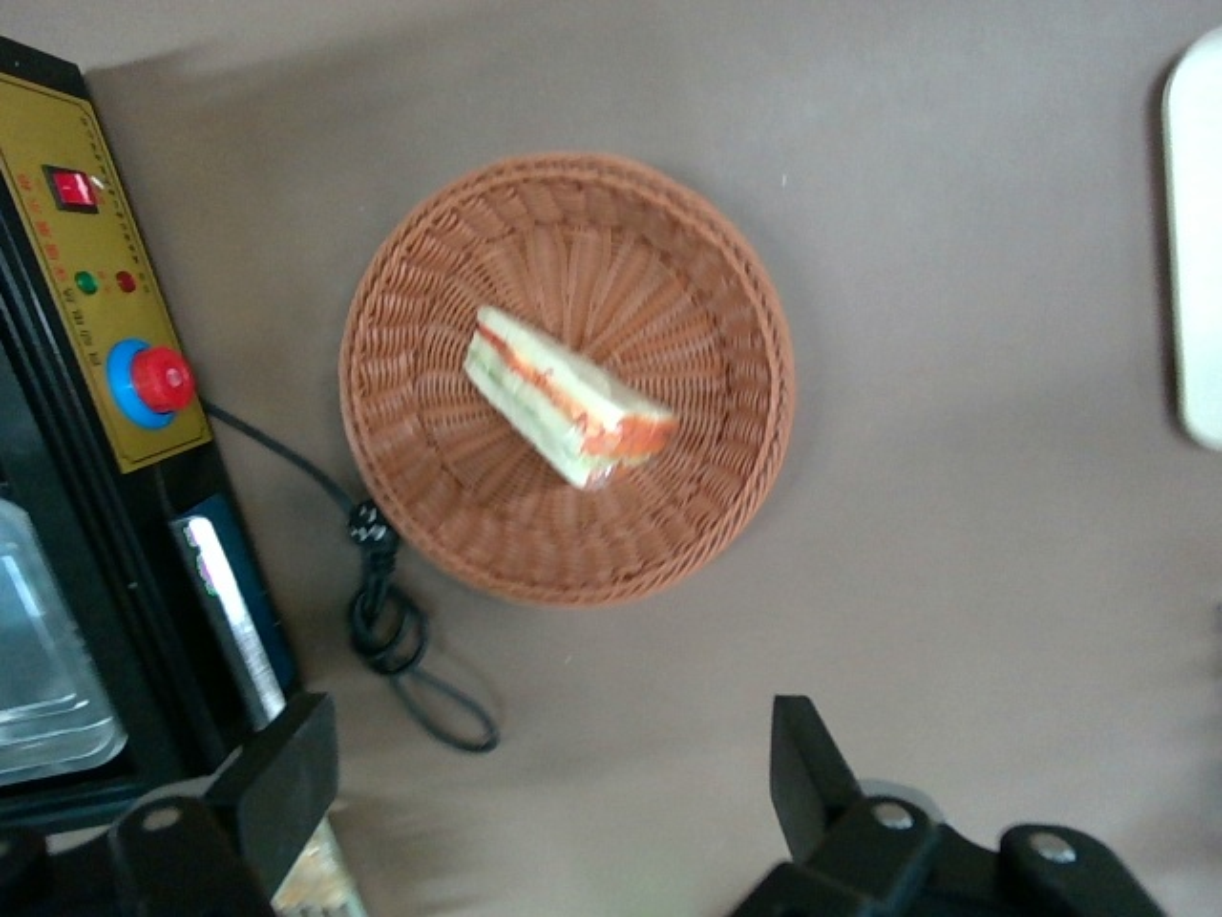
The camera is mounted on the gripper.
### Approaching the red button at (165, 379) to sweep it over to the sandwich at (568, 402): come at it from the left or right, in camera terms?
left

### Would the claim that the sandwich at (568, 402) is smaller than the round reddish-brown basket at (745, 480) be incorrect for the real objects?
no

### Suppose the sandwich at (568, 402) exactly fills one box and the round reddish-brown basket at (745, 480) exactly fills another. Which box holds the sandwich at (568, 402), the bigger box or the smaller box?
the smaller box

